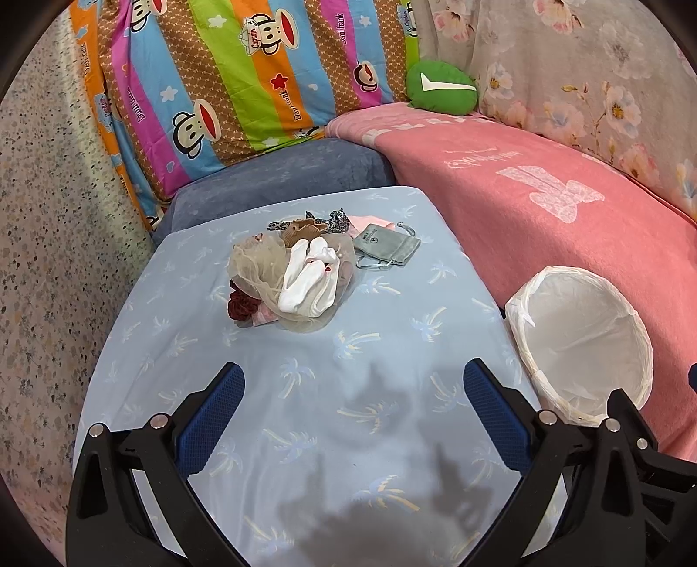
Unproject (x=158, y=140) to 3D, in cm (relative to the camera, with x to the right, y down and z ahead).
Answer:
(-69.3, -51.1, 65.3)

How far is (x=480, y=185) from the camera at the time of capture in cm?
48.0

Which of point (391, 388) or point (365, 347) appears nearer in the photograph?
point (391, 388)

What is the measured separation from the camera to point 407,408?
240mm

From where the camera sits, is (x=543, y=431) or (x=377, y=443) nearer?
(x=543, y=431)

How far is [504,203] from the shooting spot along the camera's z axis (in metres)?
0.437

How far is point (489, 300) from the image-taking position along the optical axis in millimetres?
322

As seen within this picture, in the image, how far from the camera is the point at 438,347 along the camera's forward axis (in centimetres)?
28.4

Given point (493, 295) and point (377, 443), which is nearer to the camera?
point (377, 443)

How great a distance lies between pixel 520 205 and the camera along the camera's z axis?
41.2 cm

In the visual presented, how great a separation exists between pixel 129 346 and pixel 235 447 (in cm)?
28.9

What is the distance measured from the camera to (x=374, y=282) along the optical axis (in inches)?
14.51

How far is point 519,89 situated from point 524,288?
1016 mm

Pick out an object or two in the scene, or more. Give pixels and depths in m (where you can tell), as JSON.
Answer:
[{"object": "striped monkey-print cushion", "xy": [244, 74], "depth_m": 0.672}, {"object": "grey drawstring pouch", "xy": [385, 244], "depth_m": 0.414}, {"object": "light-blue table", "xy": [357, 349], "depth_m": 0.296}, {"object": "leopard-print scrunchie", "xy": [331, 220]}, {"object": "beige mesh pouf", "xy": [257, 266]}, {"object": "dark red scrunchie", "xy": [241, 305], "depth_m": 0.324}]

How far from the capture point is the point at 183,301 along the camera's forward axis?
0.389m

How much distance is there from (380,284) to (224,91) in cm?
90.5

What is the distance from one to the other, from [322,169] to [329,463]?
0.763 metres

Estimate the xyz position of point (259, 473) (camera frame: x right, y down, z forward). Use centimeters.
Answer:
(-9.3, 18.3, 20.2)
